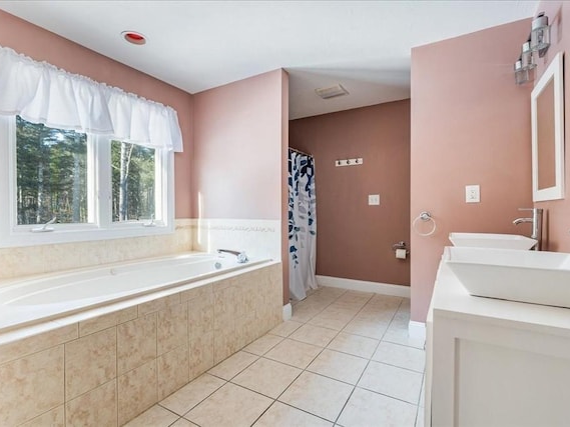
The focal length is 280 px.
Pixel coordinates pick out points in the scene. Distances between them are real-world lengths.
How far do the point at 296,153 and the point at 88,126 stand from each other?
1.94 metres

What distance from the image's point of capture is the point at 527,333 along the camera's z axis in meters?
0.64

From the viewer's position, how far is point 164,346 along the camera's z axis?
155 centimetres

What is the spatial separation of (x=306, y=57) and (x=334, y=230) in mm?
2082

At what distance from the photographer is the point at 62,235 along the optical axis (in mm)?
2097

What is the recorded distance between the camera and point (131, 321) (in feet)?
4.62

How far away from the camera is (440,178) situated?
2.12 m

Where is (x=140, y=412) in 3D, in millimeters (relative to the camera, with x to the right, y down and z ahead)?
(-721, 1000, 1433)

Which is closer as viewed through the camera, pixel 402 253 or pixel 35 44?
pixel 35 44

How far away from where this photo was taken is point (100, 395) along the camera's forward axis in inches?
50.6

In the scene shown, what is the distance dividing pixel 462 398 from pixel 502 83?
210 centimetres

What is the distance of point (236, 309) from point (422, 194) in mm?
1657

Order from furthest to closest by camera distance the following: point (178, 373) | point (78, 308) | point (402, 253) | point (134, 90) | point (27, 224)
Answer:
1. point (402, 253)
2. point (134, 90)
3. point (27, 224)
4. point (178, 373)
5. point (78, 308)

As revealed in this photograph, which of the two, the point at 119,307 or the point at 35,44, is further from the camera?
the point at 35,44

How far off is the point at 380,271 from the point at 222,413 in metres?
2.44

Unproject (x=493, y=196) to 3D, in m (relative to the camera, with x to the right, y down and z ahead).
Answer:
(1.46, -0.12, 1.95)

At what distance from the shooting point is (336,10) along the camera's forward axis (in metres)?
1.80

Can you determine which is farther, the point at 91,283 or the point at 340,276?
the point at 340,276

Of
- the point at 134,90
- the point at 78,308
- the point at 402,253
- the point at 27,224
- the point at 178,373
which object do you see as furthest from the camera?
the point at 402,253

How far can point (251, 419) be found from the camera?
4.57ft

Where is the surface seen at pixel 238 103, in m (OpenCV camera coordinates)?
(-0.45, -1.09, 2.82)

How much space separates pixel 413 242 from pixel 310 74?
70.8 inches

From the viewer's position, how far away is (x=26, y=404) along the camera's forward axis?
1086 millimetres
